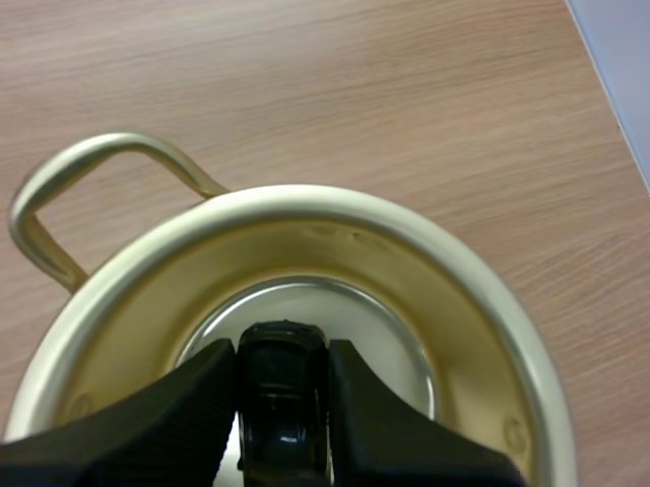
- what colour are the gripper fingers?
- The gripper fingers are black.
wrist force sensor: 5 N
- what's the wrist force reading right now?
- 5 N
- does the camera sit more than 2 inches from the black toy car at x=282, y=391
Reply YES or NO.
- YES
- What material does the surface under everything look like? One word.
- Wood
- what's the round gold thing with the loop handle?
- a metal pot
